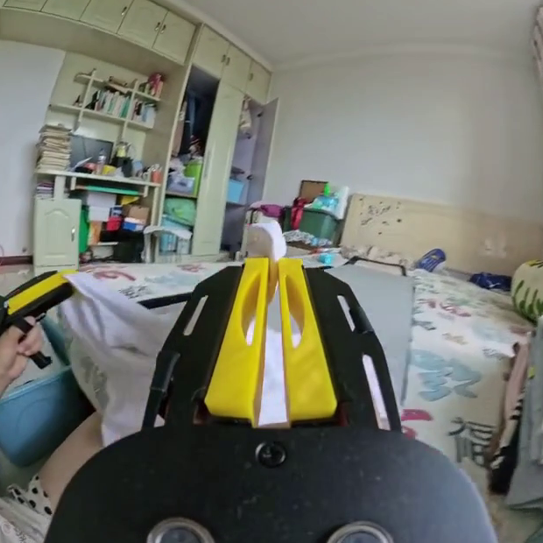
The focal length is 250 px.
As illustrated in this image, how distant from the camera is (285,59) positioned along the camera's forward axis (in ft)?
9.816

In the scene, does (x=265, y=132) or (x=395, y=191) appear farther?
(x=265, y=132)

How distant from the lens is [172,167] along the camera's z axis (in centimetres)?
265.0

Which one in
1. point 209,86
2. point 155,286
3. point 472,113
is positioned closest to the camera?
point 155,286

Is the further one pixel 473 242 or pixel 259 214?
pixel 259 214

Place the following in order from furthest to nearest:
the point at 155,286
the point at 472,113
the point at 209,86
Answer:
1. the point at 209,86
2. the point at 472,113
3. the point at 155,286

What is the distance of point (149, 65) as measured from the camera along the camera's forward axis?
220.4cm

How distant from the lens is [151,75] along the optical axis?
240.2 centimetres

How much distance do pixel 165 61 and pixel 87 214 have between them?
2.020m

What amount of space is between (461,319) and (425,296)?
310 millimetres

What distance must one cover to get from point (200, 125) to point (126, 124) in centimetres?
94.4

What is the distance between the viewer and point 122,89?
82.98 inches

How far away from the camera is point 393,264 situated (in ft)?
6.841

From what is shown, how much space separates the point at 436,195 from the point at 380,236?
2.554 ft

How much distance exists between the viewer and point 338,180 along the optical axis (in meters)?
2.856

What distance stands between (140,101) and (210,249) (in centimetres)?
215.8

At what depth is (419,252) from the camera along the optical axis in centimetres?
232.1

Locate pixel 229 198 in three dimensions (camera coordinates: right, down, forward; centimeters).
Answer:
(-60.4, -105.0, 345.2)

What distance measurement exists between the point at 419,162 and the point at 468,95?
3.585ft

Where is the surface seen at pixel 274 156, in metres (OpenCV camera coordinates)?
(0.039, -1.646, 3.327)

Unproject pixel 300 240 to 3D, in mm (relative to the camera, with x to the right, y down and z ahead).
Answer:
(302, -321, 2535)

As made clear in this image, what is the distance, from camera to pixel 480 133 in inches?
72.37
